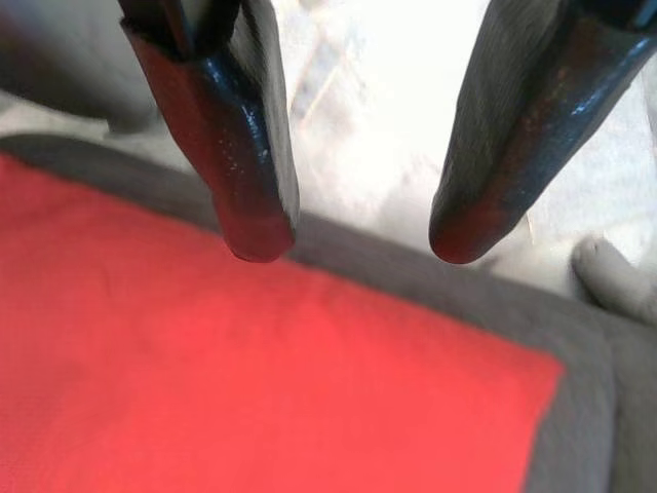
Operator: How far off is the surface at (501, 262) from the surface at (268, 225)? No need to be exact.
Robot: 74 centimeters
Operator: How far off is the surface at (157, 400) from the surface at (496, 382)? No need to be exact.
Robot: 17 centimeters
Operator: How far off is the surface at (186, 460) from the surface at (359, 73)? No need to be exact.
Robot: 62 centimeters
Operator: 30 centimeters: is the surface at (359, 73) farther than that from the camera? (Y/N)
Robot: Y
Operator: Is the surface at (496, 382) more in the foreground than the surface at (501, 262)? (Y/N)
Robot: Y
